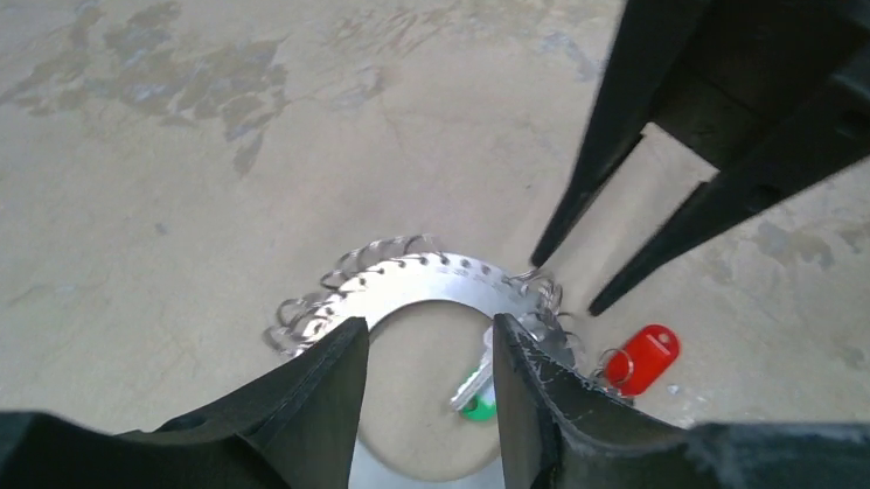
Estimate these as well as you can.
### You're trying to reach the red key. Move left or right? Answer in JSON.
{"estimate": "right"}

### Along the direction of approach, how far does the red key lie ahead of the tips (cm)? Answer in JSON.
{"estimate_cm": 4.8}

